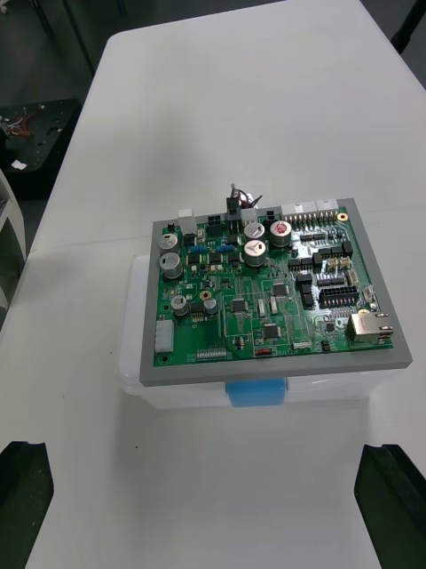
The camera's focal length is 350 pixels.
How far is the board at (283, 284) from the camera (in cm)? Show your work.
Real span ~ 17.1 cm
Opposite edges: (157, 295), (368, 278)
Span in the image = sqrt((368 - 157)**2 + (295 - 278)**2) = 212 px
Depth = focal length * real span / span in the image = 350 * 17.1 / 212 = 28.2 cm
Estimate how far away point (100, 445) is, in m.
0.37
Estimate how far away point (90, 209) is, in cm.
59.4
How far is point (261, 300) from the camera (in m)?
0.27
